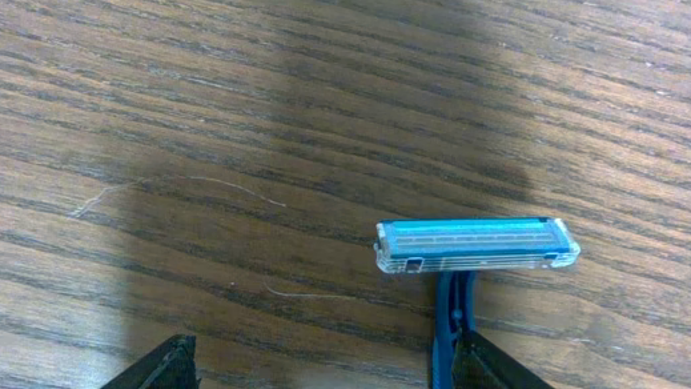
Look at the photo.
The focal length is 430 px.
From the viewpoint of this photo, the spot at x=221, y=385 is 0.101 metres away.
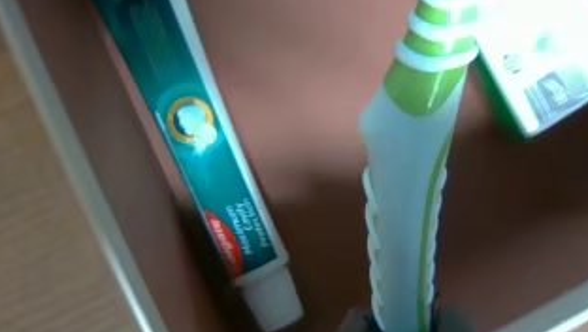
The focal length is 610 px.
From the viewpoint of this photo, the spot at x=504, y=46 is 0.207 metres away.
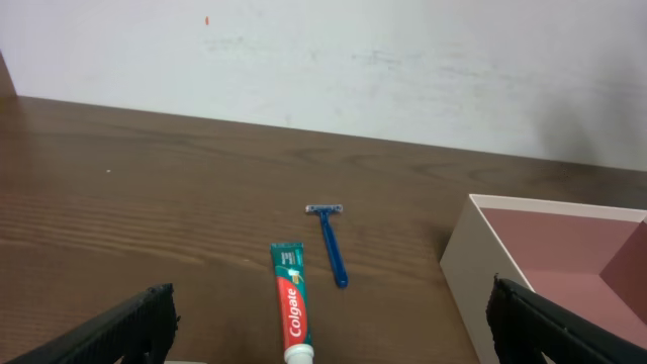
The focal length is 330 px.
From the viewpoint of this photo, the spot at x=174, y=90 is 0.584 metres away.
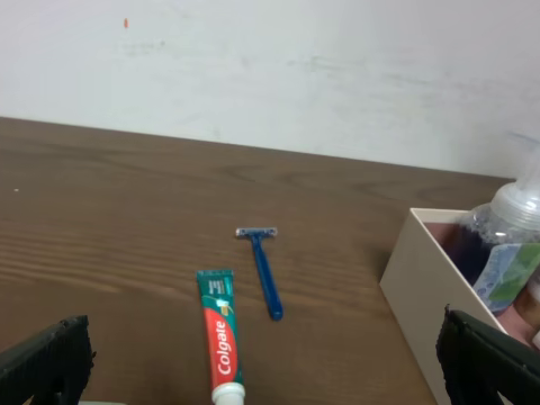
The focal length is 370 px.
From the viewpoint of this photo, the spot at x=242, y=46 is 0.536 metres away.
